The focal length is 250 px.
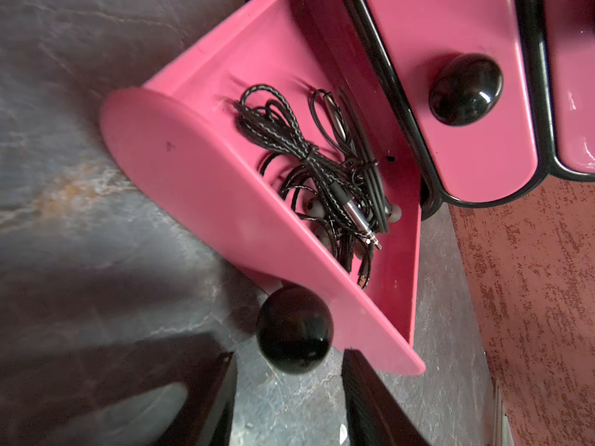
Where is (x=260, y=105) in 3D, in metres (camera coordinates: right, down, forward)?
(-0.019, -0.057, 0.128)

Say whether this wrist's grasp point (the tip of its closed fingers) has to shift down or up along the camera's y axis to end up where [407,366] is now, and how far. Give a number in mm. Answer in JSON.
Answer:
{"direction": "down", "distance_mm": 19}

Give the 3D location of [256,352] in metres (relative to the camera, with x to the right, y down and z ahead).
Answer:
(-0.019, 0.054, 0.112)

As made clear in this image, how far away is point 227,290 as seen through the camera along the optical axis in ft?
0.351

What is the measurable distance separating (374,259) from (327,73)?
137mm

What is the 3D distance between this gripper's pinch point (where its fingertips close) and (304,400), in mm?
48

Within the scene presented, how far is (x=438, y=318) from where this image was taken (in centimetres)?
35.6

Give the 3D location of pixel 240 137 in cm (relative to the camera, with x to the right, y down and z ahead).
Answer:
(-2.7, -3.8, 11.7)

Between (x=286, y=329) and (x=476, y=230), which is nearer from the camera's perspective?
(x=286, y=329)

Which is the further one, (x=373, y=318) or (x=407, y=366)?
(x=407, y=366)

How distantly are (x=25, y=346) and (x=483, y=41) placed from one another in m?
0.199

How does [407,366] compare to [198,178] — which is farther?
[407,366]

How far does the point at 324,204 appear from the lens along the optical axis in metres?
0.137

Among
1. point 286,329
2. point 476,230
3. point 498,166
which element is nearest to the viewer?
point 286,329

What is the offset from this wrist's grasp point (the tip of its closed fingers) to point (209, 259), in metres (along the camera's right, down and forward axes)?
(-0.034, -0.036, 0.008)

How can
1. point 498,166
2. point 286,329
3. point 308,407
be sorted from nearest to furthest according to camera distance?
point 286,329 → point 308,407 → point 498,166

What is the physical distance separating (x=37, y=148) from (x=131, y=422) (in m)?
0.079

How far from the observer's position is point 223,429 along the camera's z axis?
0.081 m

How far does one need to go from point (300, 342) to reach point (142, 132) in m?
0.077

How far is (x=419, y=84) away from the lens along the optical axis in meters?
0.140

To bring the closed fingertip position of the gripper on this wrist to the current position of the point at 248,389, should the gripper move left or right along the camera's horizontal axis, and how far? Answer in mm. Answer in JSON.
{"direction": "left", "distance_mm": 18}

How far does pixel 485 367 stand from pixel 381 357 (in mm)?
596

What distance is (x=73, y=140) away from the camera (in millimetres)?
76

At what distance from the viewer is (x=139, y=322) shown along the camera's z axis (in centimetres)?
7.9

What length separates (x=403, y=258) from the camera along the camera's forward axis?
0.186 metres

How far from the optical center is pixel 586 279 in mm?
537

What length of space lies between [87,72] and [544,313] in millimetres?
827
